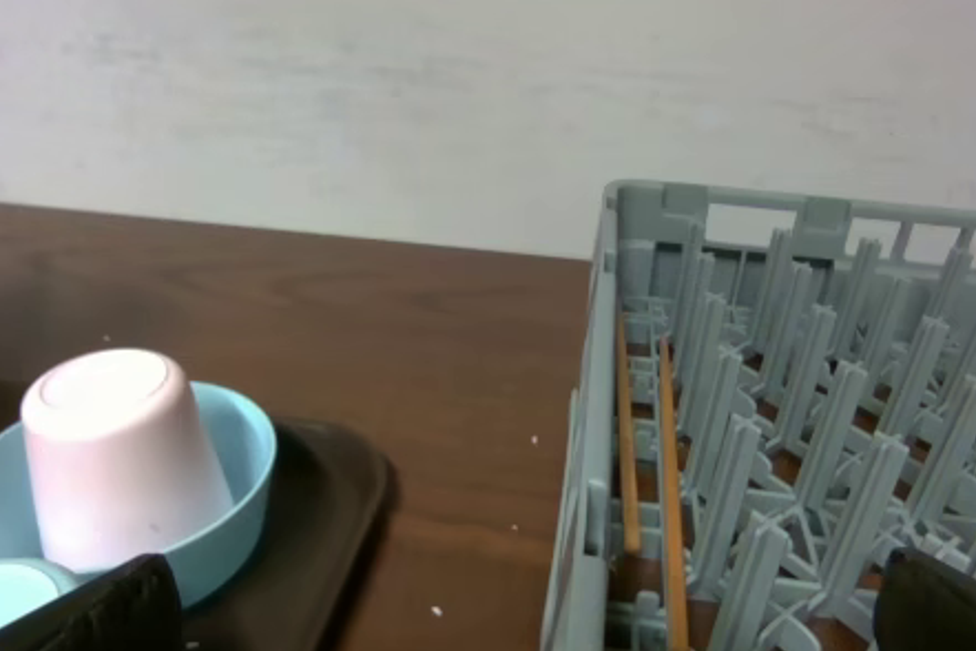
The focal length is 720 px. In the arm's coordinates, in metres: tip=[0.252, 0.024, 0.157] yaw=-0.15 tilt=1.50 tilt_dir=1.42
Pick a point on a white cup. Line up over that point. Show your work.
White cup: pixel (122, 457)
Going straight down, the gripper lands: below the image
Error right in the image ~ -0.134 m
Error up in the image ~ 0.133 m
Image right, in the arm's axes = (cos(yaw), sin(yaw)) = (cos(-0.15), sin(-0.15)) = (0.989, -0.149)
Image up, in the arm's axes = (-sin(yaw), cos(yaw)) = (0.149, 0.989)
Move = error right * image right + error up * image up = -0.134 * (0.989, -0.149) + 0.133 * (0.149, 0.989) = (-0.113, 0.152) m
Goal = tip + move = (0.252, 0.024) + (-0.113, 0.152) = (0.139, 0.176) m
Length of the move = sqrt((-0.113)**2 + 0.152**2) = 0.189 m
Lined up to begin with (within 0.02 m)? 0.189 >= 0.02, so no
